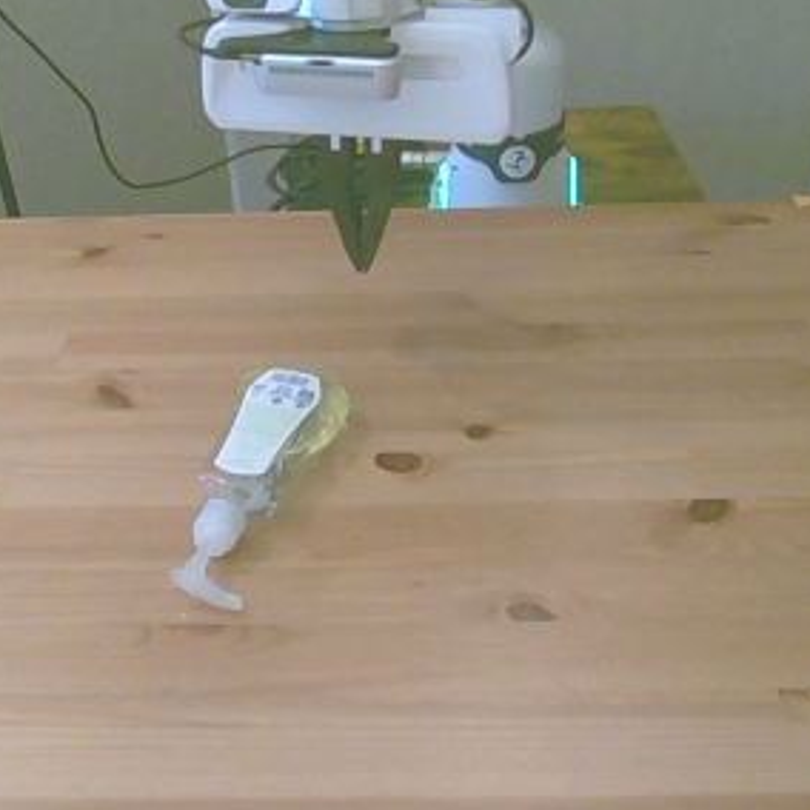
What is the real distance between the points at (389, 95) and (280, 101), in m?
0.071
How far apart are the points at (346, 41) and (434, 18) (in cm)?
5.3
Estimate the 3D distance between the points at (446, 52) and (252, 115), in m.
0.133
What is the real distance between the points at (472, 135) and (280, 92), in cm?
12.3
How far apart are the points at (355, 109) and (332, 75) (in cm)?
2.5
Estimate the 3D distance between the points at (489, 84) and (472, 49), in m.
0.022
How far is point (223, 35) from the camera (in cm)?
68.8
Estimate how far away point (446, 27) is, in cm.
65.0
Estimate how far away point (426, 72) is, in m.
0.668
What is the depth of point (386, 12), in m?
0.642
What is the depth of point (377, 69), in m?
0.676
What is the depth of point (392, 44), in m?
0.664
